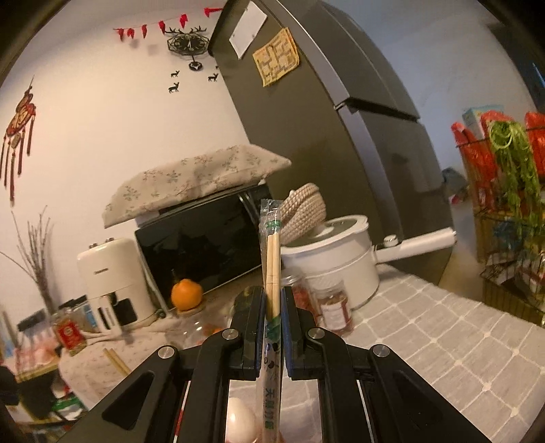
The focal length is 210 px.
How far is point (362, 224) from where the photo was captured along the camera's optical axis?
0.415 metres

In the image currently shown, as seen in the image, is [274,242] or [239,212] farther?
[239,212]

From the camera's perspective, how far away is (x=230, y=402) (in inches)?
5.71

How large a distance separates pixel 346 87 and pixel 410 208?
432 millimetres

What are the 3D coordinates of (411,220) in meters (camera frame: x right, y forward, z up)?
(0.439, 0.568, 0.061)

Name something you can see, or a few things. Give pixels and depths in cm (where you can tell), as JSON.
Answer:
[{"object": "fridge", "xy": [341, 119], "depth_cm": 54.4}, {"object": "clear wrapper", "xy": [273, 259]}]

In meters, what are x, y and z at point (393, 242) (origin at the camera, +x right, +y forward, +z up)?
(0.262, 0.410, -0.006)

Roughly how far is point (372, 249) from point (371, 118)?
40.9 centimetres

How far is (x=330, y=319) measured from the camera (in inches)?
14.08

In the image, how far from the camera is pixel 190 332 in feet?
1.488

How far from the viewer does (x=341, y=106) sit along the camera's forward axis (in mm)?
516

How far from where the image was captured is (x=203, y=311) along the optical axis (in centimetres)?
46.7

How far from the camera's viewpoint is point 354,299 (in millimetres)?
418

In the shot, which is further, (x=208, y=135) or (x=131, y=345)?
(x=208, y=135)

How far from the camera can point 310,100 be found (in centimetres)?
59.2

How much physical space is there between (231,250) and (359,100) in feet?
2.007

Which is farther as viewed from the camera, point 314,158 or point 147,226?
point 314,158
